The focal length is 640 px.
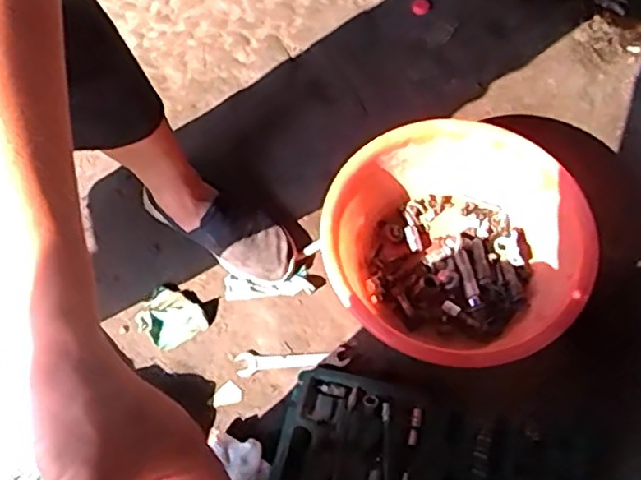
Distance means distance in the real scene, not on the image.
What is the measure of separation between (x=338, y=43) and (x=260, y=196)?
37.0cm

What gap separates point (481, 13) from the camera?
49.57 inches

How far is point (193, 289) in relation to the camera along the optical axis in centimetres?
97.6

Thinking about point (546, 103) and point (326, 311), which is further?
point (546, 103)

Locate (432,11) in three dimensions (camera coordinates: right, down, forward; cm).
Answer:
(22.1, -44.9, 125.2)

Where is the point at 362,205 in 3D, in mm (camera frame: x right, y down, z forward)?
(65, -54, 977)

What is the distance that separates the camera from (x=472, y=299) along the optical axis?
3.030 feet

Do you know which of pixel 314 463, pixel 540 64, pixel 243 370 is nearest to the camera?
pixel 314 463

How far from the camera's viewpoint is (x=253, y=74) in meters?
1.178

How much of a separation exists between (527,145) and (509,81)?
281mm

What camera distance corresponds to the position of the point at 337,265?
86.4 cm

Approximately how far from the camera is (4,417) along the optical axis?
0.848 metres

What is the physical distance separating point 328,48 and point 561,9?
1.647ft

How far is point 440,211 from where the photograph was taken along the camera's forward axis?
3.303 ft

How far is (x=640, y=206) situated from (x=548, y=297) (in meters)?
0.258

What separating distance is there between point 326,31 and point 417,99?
9.39 inches

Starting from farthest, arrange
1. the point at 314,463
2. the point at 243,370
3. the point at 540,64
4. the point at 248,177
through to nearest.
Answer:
the point at 540,64 > the point at 248,177 > the point at 243,370 > the point at 314,463

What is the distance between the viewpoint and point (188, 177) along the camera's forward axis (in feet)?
3.018

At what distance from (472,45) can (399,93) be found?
21.0 centimetres

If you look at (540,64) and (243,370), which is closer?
(243,370)

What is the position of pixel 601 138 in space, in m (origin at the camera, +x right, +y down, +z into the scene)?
(0.483, -0.175, 1.096)

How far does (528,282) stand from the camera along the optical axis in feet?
3.074

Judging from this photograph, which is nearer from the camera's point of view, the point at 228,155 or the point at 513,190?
the point at 513,190
